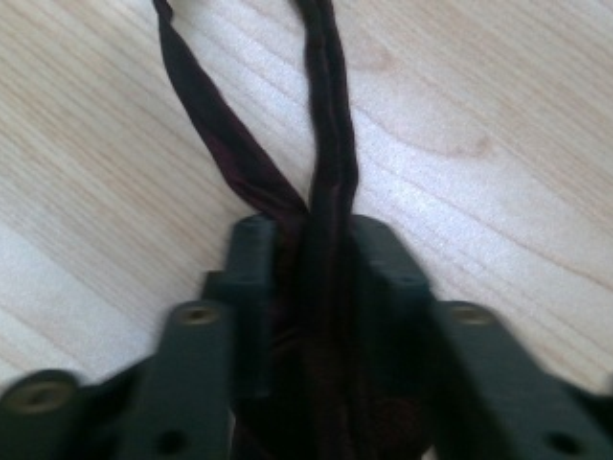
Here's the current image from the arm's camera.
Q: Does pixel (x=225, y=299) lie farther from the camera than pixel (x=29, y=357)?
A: No.
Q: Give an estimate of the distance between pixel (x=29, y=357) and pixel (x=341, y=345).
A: Roughly 8.6 cm.
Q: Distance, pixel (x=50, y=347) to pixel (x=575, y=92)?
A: Roughly 15.4 cm.
